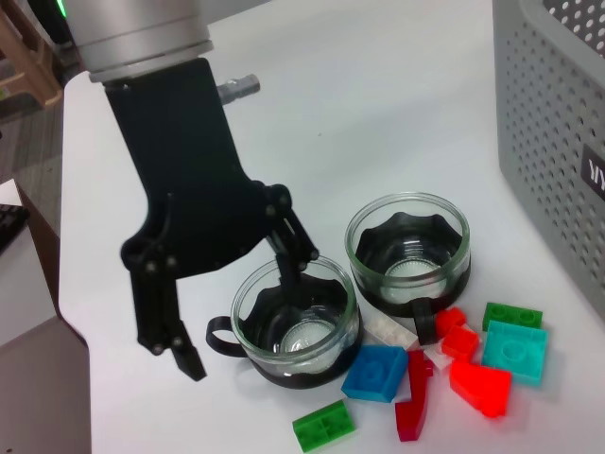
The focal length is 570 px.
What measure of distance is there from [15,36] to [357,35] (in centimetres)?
247.5

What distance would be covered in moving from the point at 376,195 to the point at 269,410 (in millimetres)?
190

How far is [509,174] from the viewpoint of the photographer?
1.312 ft

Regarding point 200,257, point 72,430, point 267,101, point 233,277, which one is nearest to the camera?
point 200,257

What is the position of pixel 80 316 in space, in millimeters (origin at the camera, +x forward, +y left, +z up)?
(449, 177, -67)

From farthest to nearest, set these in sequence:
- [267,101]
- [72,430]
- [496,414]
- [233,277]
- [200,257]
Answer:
[72,430] > [267,101] > [233,277] > [496,414] > [200,257]

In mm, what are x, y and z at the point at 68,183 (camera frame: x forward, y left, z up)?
(578, 240, 47)

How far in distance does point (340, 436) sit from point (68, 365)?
0.610 meters

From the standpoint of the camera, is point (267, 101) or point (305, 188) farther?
point (267, 101)

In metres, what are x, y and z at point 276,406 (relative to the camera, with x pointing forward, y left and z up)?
(0.352, 0.019, -0.108)

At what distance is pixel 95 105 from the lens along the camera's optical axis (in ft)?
2.202

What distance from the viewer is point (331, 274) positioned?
361 mm

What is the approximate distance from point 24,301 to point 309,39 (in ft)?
1.726

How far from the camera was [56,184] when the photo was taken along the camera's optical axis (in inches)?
84.63

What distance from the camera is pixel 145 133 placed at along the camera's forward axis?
0.780ft

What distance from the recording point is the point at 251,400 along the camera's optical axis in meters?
0.359

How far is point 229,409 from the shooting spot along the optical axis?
14.13 inches

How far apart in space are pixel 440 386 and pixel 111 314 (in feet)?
0.829

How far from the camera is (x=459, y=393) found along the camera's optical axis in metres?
0.327

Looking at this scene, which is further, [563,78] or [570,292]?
[570,292]

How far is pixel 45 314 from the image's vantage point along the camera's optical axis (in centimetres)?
77.1

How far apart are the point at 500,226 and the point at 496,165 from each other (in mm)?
63

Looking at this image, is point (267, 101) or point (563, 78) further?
point (267, 101)
